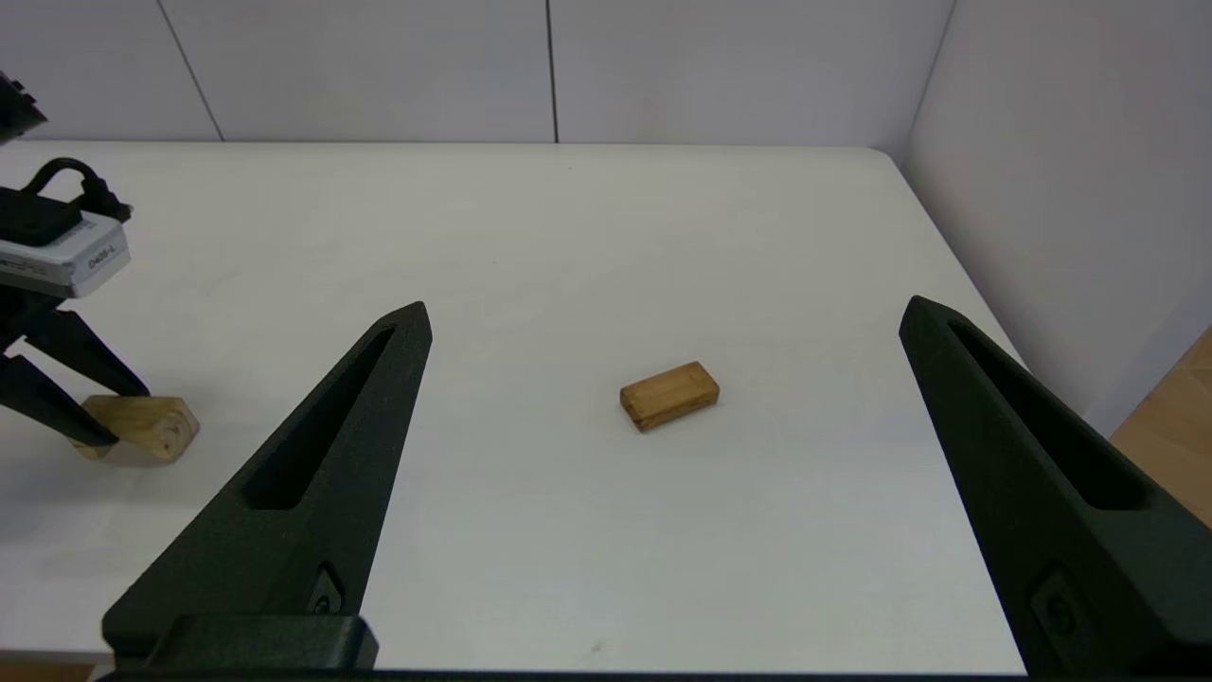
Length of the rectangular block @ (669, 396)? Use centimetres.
Taking its longest dimension, the rectangular block @ (669, 396) measures about 6.3 centimeters.
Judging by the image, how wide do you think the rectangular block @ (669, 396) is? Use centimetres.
The rectangular block @ (669, 396) is approximately 3.2 centimeters in width.
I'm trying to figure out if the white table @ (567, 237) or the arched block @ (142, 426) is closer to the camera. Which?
In the depth comparison of the white table and the arched block @ (142, 426), the closer one is the arched block.
